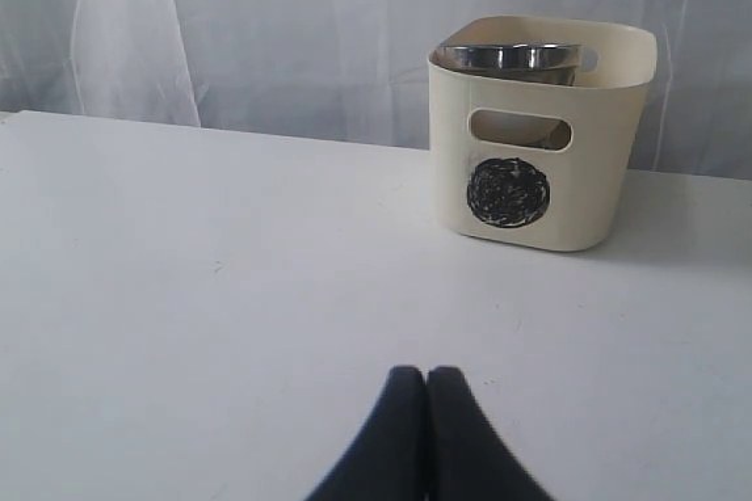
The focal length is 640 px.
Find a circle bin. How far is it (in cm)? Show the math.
Position in the image: (511, 188)
Edge pixels: (431, 122), (632, 141)
Size in pixels = sqrt((632 - 431)**2 + (141 - 122)**2) = 202 px
True size ~ 18.0 cm
Depth = focal length * true size / size in pixels = 640 * 18.0 / 202 = 57.0 cm
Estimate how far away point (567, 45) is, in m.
0.70
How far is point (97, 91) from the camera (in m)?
0.95
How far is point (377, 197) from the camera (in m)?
0.69
